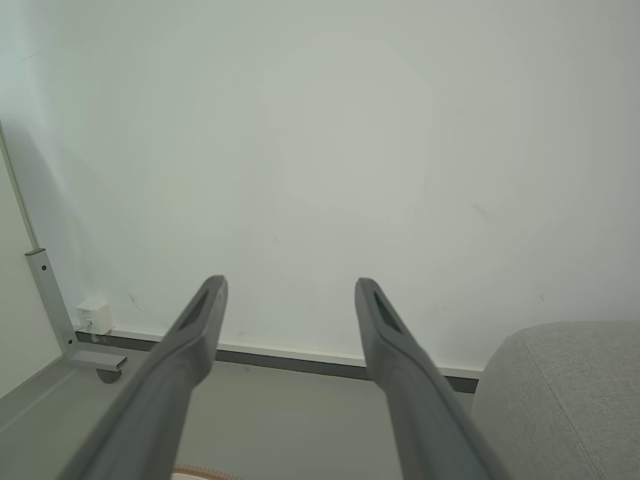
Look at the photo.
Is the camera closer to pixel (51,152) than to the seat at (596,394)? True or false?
false
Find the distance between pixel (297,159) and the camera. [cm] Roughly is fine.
69 cm
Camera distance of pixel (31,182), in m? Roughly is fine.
0.86 m
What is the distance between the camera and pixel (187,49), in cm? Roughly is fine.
66 cm
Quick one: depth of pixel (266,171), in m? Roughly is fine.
0.71 m
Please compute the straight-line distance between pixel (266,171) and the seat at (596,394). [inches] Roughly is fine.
25 in
